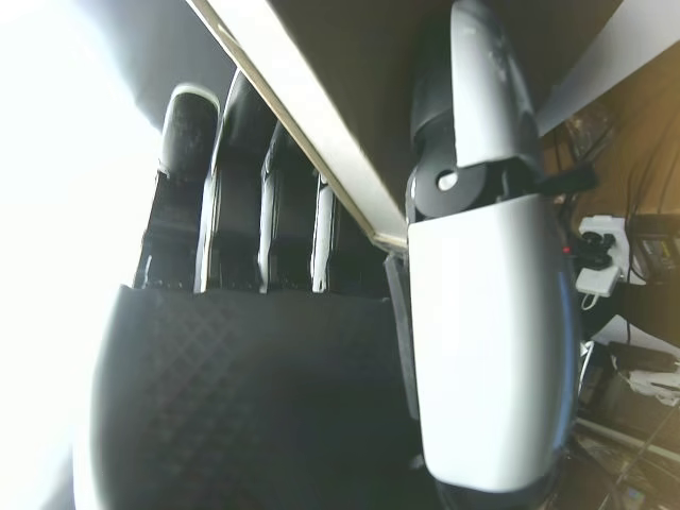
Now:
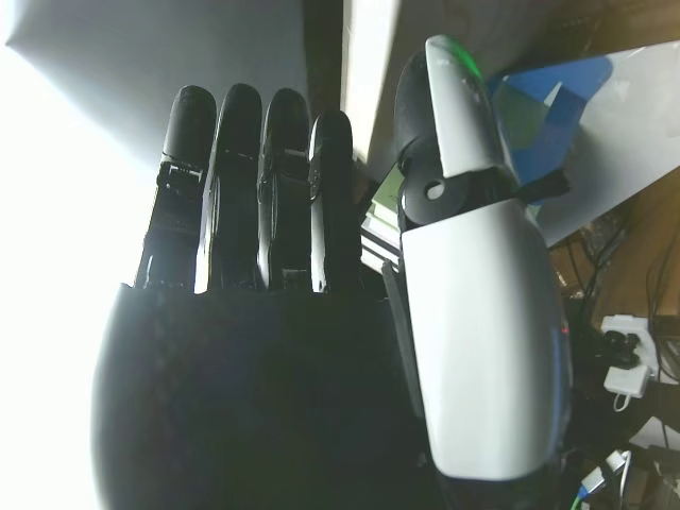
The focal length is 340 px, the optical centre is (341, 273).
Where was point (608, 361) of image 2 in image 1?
[581, 262]
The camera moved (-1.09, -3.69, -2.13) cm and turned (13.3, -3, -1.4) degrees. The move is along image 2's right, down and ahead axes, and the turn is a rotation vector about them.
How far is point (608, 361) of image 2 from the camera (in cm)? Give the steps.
Match in image 1: (581, 262)
Lens distortion: too large to triangulate
Depth by eye ≈ 73.7 cm
